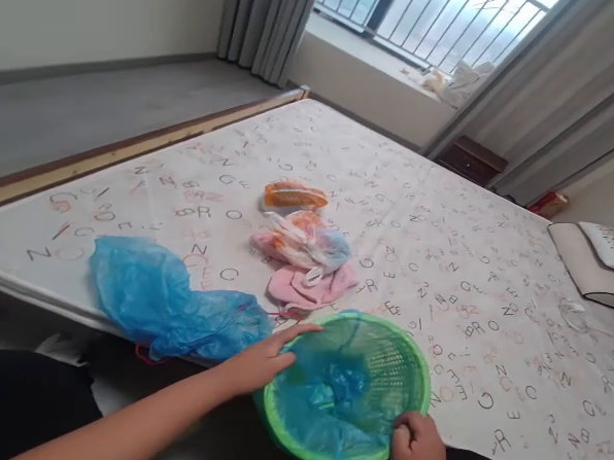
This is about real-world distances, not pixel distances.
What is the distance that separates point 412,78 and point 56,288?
2588 millimetres

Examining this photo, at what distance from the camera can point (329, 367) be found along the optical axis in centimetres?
63.7

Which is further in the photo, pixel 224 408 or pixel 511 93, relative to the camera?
pixel 511 93

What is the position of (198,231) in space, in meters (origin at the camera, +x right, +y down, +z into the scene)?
(-0.254, 0.005, 0.863)

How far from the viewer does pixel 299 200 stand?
35.11 inches

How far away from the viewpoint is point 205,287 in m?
0.762

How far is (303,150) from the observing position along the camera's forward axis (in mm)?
1276

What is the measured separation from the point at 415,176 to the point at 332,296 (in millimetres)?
970

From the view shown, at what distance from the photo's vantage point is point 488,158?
83.54 inches

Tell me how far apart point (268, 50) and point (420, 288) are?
2272mm

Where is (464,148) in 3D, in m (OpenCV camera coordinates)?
(1.083, -0.756, 2.034)

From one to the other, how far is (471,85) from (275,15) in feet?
4.305

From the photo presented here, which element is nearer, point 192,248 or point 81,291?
point 81,291

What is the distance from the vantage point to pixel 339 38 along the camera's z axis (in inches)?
93.02

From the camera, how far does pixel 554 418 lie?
2.376 feet

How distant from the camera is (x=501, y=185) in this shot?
2368mm

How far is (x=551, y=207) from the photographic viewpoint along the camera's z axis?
2295mm

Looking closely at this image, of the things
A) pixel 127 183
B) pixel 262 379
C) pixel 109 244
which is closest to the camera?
pixel 262 379

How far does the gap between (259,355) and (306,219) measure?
0.441 meters

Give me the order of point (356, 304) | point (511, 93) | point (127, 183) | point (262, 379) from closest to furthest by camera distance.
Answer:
point (262, 379) < point (356, 304) < point (127, 183) < point (511, 93)

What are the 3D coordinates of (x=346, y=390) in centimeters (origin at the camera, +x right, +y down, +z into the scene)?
(8.0, 41.6, 62.3)

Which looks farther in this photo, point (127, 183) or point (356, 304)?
point (127, 183)

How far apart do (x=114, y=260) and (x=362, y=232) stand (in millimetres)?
631
